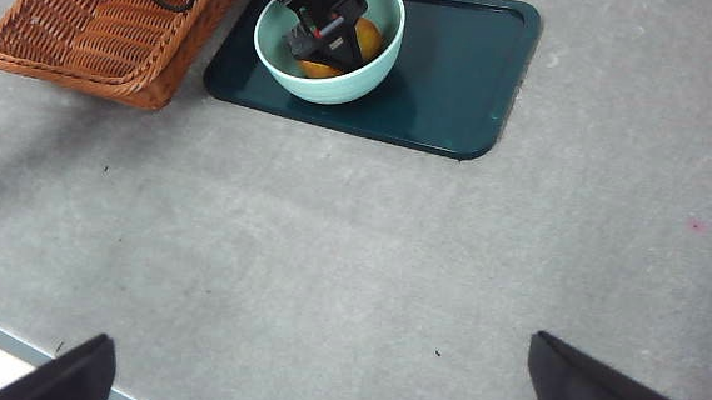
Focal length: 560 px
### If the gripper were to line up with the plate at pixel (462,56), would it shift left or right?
Right.

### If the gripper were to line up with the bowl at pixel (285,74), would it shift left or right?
Left.

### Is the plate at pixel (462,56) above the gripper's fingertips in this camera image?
Yes.

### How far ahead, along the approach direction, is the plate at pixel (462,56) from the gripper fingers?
Approximately 382 mm.

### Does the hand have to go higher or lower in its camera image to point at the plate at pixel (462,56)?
Up.

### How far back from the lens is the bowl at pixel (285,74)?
Approximately 453 mm.

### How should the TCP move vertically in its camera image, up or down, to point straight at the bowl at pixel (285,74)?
Up.

